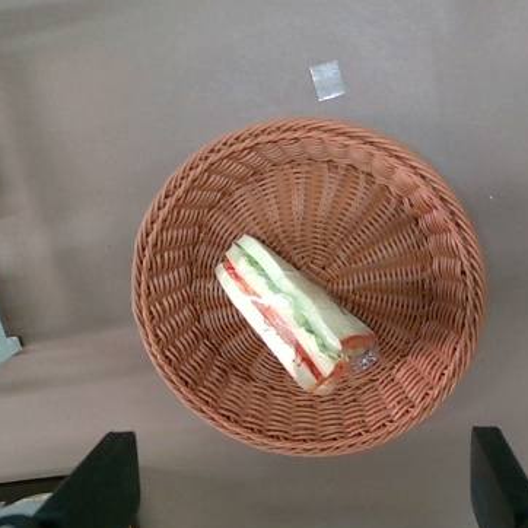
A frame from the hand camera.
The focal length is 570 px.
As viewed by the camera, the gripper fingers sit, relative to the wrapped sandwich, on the right.
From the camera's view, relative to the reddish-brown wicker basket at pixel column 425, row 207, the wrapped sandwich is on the left.
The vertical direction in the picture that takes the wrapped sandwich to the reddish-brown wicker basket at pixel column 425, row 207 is up.
